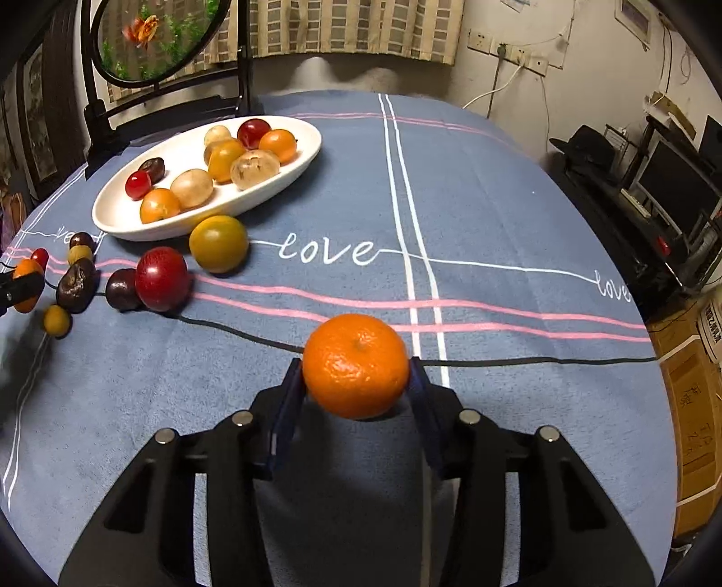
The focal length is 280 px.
To slide the orange located at (354, 355) until it touches the dark purple fruit located at (121, 296), which way, right or left, must the orange located at (354, 355) be pushed as seen in the image?
=> left
Is the dark purple fruit located at (121, 296)'s pixel x-coordinate greater than half the image width?
=> no
